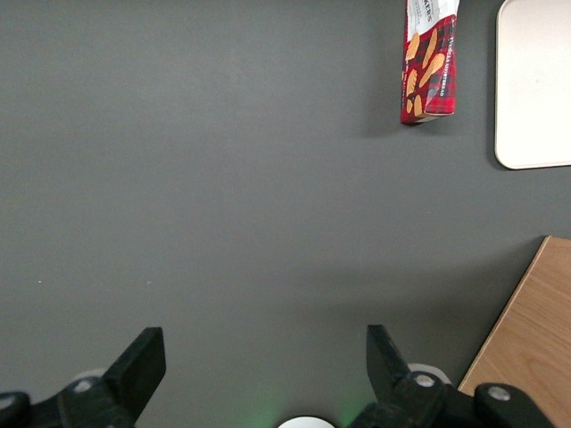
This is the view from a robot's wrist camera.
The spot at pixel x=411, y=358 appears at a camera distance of 625 mm.
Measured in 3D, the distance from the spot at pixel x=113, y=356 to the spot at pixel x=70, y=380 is 101 mm.
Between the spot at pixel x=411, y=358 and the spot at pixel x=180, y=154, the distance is 545 mm.
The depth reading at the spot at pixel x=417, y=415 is 85 mm.
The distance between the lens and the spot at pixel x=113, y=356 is 645 mm.
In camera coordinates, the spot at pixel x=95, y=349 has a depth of 645 mm.
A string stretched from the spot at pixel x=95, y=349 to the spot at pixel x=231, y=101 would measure 521 mm.
